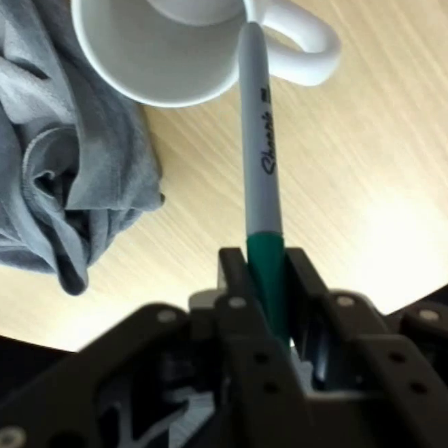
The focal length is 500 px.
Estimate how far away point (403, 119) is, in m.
0.354
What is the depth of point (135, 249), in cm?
50.3
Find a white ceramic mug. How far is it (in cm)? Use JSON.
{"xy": [158, 26], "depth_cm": 31.3}
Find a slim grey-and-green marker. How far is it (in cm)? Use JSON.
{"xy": [257, 122], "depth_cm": 17.8}
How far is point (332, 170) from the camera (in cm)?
39.4
